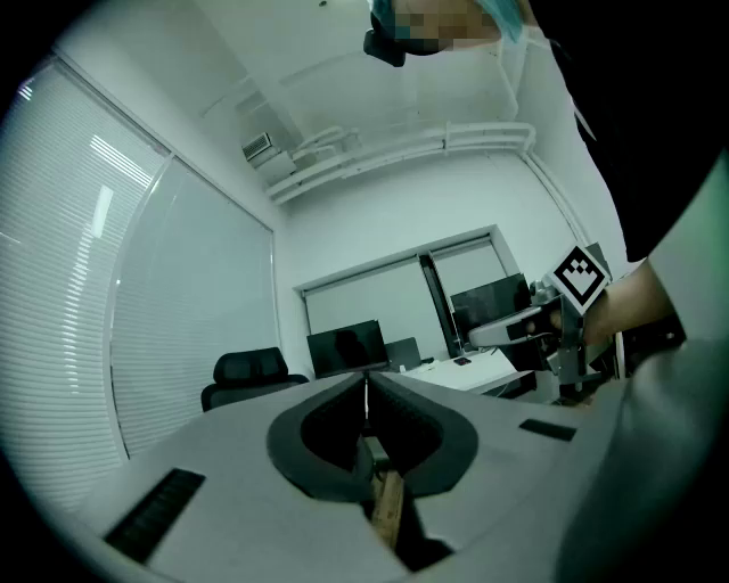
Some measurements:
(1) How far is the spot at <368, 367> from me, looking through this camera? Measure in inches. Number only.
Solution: 50.9
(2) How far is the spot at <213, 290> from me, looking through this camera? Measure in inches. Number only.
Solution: 35.5
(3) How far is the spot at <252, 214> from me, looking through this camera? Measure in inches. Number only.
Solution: 57.4
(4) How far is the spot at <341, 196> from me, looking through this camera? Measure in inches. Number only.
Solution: 83.4
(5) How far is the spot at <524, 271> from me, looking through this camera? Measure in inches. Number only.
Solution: 53.4
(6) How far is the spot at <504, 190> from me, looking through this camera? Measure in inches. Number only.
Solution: 63.9
